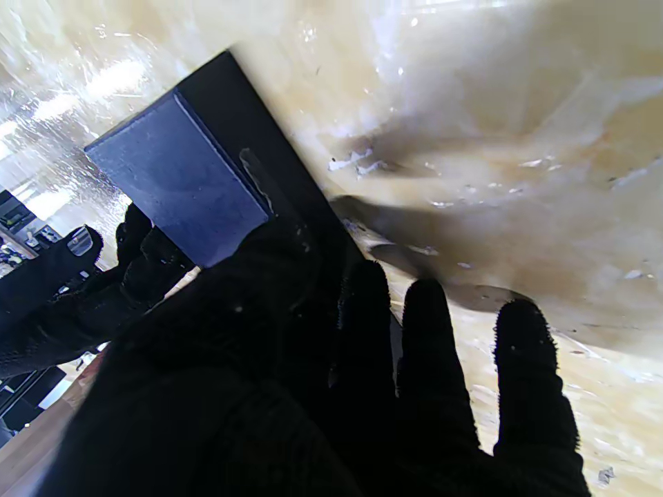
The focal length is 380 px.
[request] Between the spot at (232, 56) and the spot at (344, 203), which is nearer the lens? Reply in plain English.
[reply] Comparing how far the spot at (344, 203) and the spot at (232, 56) are from the camera, the nearer is the spot at (232, 56).
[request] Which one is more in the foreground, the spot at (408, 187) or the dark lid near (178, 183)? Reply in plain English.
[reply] Between the spot at (408, 187) and the dark lid near (178, 183), the one that comes first in depth is the spot at (408, 187).
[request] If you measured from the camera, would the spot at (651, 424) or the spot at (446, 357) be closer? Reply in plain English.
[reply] Of the spot at (651, 424) and the spot at (446, 357), the one in front from the camera's view is the spot at (446, 357).
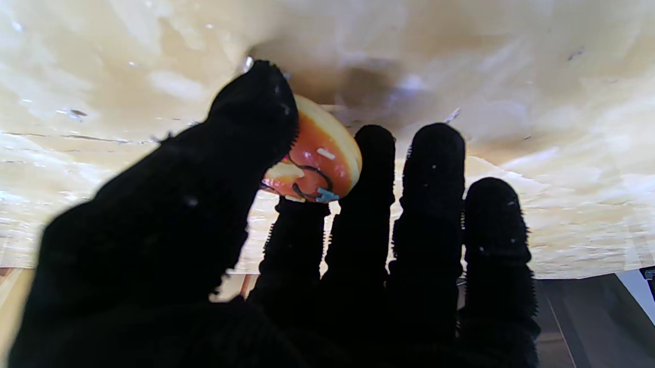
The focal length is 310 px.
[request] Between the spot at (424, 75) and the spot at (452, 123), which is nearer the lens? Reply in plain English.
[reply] Comparing how far the spot at (452, 123) and the spot at (424, 75) are from the camera, the nearer is the spot at (424, 75).
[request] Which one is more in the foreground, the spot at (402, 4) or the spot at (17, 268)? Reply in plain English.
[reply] Between the spot at (402, 4) and the spot at (17, 268), the one that comes first in depth is the spot at (402, 4).
